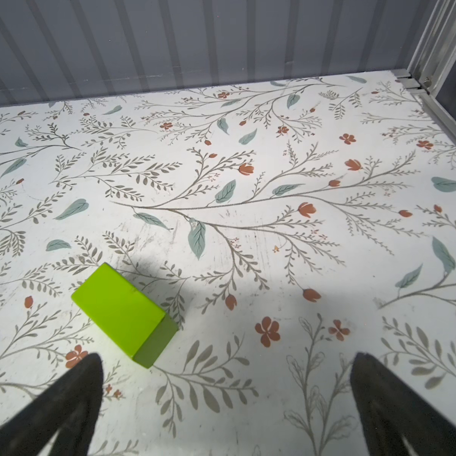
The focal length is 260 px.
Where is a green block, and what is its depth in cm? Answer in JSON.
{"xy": [134, 322], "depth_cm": 15.4}
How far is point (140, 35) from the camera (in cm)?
37.5
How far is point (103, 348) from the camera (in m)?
0.172
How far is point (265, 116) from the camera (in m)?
0.324
